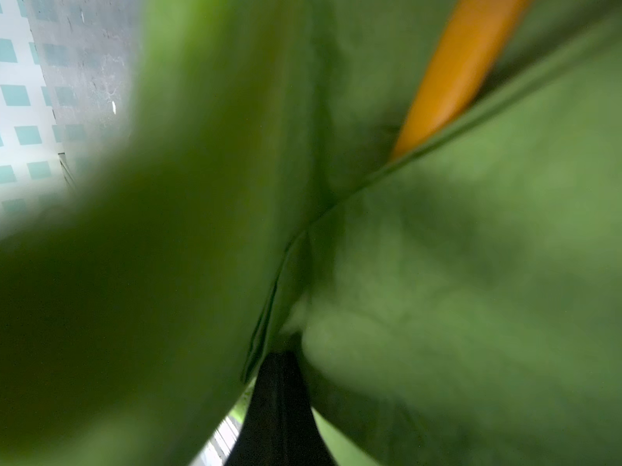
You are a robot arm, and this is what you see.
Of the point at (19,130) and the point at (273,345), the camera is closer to the point at (273,345).
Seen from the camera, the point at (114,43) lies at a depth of 13.1 centimetres.
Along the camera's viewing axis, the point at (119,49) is 12.9 centimetres out.
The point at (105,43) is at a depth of 14.1 centimetres.
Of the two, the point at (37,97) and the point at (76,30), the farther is the point at (37,97).
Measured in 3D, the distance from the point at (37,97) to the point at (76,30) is 36.9 centimetres.
